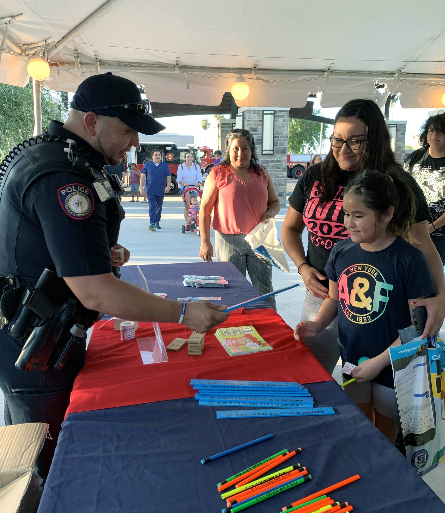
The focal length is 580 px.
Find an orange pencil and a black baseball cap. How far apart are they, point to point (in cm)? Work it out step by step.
Orange pencil: pixel (265, 488), depth ≈ 119.2 cm
Black baseball cap: pixel (115, 102), depth ≈ 157.4 cm
Gap in the image plane ≈ 96.7 cm
Depth gap = 157.4 - 119.2 = 38.2 cm
Total distance = sqrt(gap in the image plane^2 + depth gap^2) = sqrt(96.7^2 + 38.2^2) = 104.0 cm
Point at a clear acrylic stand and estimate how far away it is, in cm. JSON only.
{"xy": [151, 343], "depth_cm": 183.9}
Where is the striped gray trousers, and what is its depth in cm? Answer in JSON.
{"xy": [244, 261], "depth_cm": 313.5}
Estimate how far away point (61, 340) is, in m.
1.585
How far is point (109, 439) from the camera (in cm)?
134.1
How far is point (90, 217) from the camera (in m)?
1.455
